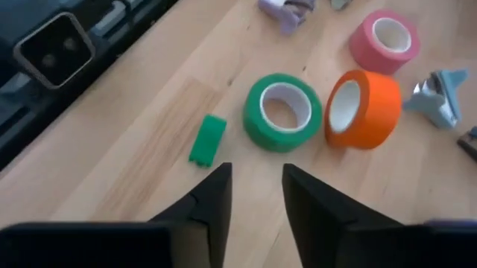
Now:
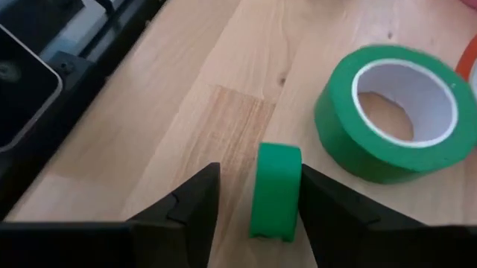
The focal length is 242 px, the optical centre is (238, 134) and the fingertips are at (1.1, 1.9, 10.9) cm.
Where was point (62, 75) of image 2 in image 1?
[96, 49]
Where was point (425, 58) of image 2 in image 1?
[304, 87]
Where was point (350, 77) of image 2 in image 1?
[261, 89]
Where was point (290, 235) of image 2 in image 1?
[210, 163]
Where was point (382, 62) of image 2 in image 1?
[281, 84]
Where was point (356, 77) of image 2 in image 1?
[265, 90]
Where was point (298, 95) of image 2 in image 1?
[237, 93]
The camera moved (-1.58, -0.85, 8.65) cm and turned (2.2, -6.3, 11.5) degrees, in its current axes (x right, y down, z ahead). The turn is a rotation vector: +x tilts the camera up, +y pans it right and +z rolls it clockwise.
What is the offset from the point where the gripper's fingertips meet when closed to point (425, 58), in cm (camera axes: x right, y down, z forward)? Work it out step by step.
Match in image 1: (304, 87)
Lens distortion: small
With the camera's turn undone = (304, 87) rotated by (-2.2, 6.3, -11.5) degrees = (323, 80)
Shift in x = 323 - 425 = -102 px
Pixels from centre = 323 - 238 = 85 px
Depth = (focal length * move right - pixels from centre * move ahead) / shift = (242 * (-1.58) - 85 * 8.65) / (-102) = (-382.36 - 735.25) / (-102) = -1117.61 / (-102) = 11.0 cm
Right of the camera = (x - centre x) * depth / focal length = (425 - 238) * 11.0 / 242 = 8.5 cm
Down from the camera = (y - centre y) * depth / focal length = (58 - 134) * 11.0 / 242 = -3.5 cm
Offset = (right, down, depth) - fingertips = (8.5, -3.5, 11.0) - (1.1, 1.9, 10.9) = (7.4, -5.4, 0.1) cm
Between the fingers? no
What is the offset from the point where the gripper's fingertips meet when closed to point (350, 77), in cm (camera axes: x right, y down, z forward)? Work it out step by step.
Match in image 1: (261, 89)
Lens distortion: small
With the camera's turn undone = (261, 89) rotated by (-2.2, 6.3, -11.5) degrees = (279, 92)
Shift in x = 279 - 350 = -71 px
Pixels from centre = 279 - 238 = 41 px
Depth = (focal length * move right - pixels from centre * move ahead) / shift = (242 * (-1.58) - 41 * 8.65) / (-71) = (-382.36 - 354.65) / (-71) = -737.01 / (-71) = 10.4 cm
Right of the camera = (x - centre x) * depth / focal length = (350 - 238) * 10.4 / 242 = 4.8 cm
Down from the camera = (y - centre y) * depth / focal length = (77 - 134) * 10.4 / 242 = -2.4 cm
Offset = (right, down, depth) - fingertips = (4.8, -2.4, 10.4) - (1.1, 1.9, 10.9) = (3.7, -4.3, -0.5) cm
Between the fingers? no
